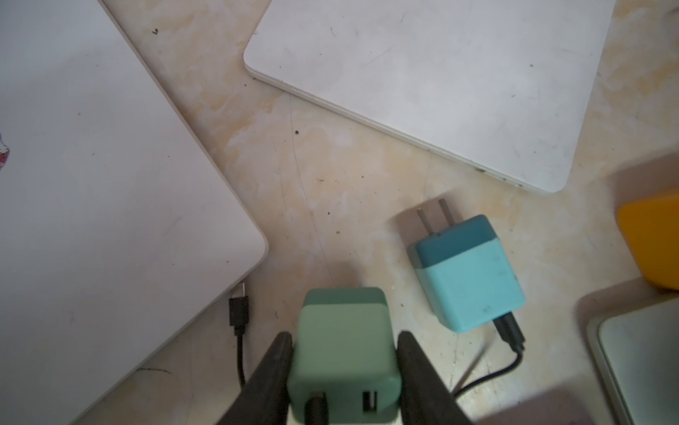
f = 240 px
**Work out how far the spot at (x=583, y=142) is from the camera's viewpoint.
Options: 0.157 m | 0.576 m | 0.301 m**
0.157 m

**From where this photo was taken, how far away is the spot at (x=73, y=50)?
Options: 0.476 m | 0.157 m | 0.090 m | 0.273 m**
0.157 m

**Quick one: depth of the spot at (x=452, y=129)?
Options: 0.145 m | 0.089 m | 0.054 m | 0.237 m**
0.145 m

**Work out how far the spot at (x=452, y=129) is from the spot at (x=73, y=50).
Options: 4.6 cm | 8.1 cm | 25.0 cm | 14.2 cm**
25.0 cm

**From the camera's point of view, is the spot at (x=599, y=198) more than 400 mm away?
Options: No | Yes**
No

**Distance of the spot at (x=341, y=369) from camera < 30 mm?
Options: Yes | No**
No

